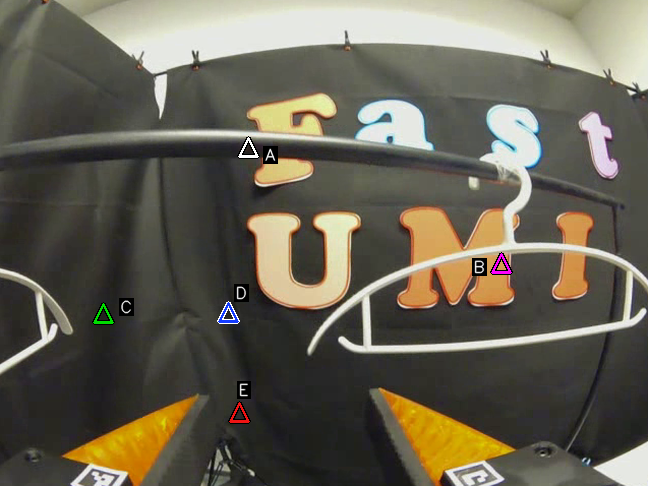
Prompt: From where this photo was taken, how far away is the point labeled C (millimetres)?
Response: 668 mm

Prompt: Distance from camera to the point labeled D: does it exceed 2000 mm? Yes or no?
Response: no

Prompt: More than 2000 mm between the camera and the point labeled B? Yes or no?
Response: no

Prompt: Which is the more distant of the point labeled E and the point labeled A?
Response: the point labeled E

